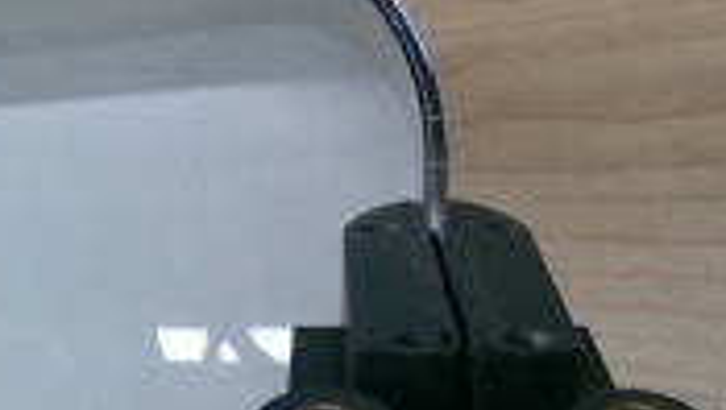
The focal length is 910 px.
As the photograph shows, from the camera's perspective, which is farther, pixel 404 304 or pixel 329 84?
pixel 329 84

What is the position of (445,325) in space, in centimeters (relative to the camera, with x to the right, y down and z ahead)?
(0.7, 1.1, 8.0)

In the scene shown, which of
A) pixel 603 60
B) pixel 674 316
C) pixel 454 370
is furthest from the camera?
pixel 603 60

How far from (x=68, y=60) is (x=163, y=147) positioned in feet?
0.093

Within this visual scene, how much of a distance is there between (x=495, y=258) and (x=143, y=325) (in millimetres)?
72

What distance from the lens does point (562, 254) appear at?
0.583 feet

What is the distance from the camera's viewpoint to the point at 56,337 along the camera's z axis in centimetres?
14.9

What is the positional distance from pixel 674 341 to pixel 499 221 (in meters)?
0.076

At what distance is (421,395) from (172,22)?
93 mm

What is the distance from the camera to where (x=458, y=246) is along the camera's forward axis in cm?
9.4

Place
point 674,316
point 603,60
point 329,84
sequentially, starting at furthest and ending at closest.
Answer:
point 603,60 > point 674,316 > point 329,84

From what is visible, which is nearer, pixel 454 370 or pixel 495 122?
pixel 454 370

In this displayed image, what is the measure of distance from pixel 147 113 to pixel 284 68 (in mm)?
26

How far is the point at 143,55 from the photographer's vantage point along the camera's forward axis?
0.156 meters

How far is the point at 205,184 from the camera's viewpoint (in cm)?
14.5

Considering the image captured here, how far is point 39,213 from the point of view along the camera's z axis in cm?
15.8

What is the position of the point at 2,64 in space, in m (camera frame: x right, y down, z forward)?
(-0.067, -0.026, 0.167)

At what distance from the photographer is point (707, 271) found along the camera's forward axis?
164 millimetres

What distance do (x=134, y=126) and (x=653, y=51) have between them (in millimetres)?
110

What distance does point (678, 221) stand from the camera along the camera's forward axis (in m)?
0.172

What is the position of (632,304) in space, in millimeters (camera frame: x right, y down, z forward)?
(50, 19, 167)

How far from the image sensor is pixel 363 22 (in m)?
0.128

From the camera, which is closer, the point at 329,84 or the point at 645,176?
the point at 329,84
